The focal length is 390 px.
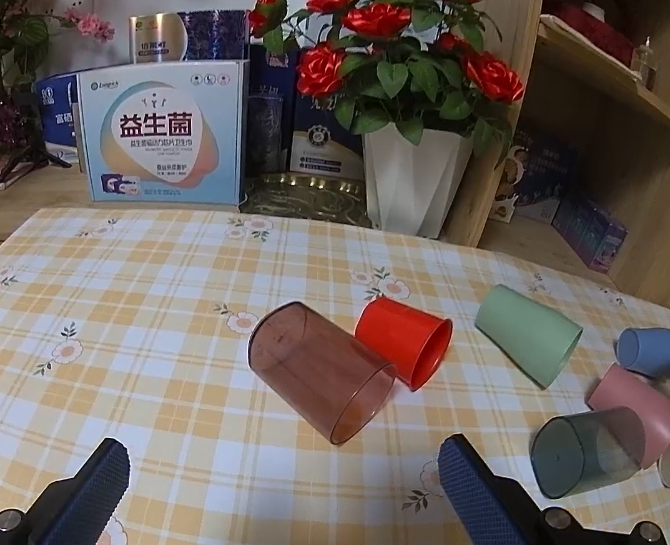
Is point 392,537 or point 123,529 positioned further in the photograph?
point 392,537

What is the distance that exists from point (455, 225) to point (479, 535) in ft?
1.81

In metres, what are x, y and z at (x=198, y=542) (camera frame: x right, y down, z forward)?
(-0.078, 0.161, 0.178)

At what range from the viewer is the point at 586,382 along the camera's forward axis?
0.37m

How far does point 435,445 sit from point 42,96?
0.98 meters

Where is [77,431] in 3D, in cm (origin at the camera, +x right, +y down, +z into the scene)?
(-18.8, 11.3, 21.7)

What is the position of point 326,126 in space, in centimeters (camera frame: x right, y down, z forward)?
(-0.9, -28.9, 72.2)

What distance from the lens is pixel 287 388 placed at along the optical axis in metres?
0.25

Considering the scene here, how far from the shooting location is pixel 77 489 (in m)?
0.07

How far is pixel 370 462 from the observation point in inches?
9.89

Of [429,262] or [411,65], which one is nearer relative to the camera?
[411,65]

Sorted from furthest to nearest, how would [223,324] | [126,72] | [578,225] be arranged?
[578,225] → [126,72] → [223,324]

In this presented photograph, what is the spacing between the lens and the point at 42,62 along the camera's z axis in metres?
0.65

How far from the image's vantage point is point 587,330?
0.46m

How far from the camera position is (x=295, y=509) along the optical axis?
0.21 metres

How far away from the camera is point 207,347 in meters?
0.31

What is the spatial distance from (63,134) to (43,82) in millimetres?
143

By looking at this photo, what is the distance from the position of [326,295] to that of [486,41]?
46.3cm

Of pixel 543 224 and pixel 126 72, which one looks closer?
pixel 126 72

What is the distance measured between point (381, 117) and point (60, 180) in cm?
66.7

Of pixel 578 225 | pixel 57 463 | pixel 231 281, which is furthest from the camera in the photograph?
pixel 578 225

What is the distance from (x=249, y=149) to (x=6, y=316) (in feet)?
1.66

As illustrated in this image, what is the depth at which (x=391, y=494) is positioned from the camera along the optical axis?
0.760 feet
